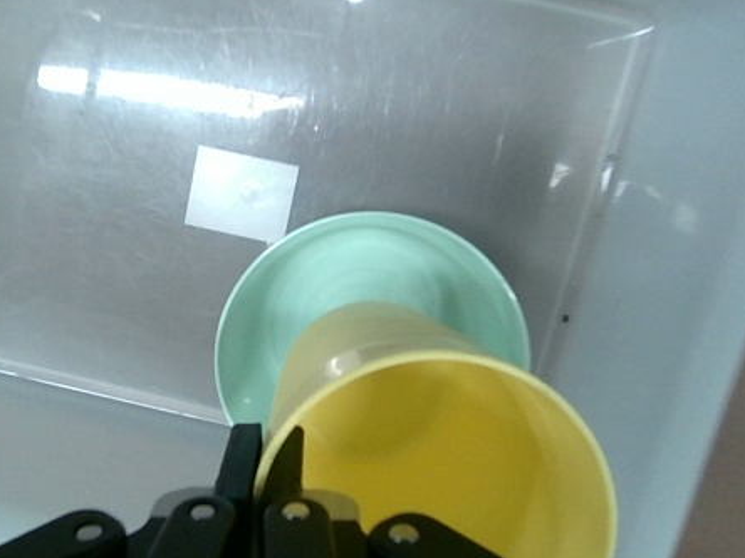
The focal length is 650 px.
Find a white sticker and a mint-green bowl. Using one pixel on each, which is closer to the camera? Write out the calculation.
White sticker: pixel (242, 193), depth ≈ 29.0 cm
Mint-green bowl: pixel (343, 260), depth ≈ 24.5 cm
Comparison: 24.5 < 29.0
Closer to the camera: mint-green bowl
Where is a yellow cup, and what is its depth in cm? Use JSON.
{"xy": [421, 424], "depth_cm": 21.1}
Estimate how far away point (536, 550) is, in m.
0.155
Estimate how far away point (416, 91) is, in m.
0.277
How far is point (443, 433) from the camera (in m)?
0.204
